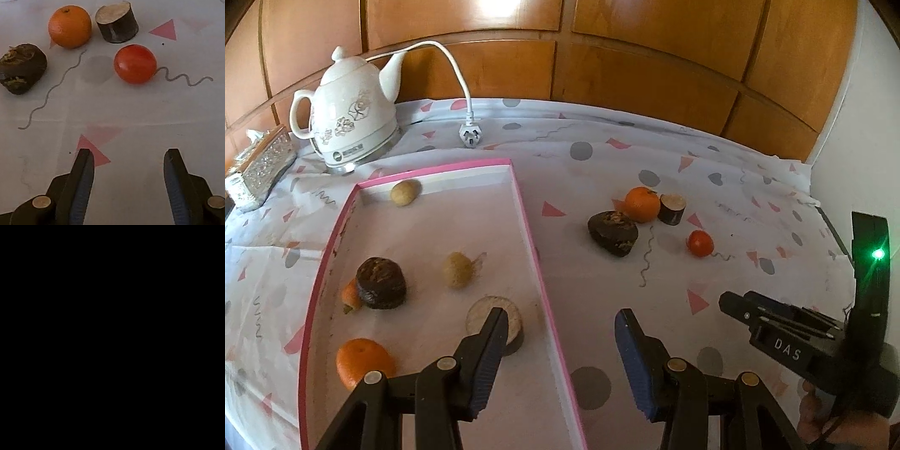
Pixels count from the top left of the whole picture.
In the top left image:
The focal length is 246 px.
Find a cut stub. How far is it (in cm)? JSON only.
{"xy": [117, 22], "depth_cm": 19.6}
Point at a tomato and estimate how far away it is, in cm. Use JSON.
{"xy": [134, 64], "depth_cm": 16.6}
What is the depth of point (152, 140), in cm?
14.9
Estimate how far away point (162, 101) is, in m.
0.165
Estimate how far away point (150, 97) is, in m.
0.170
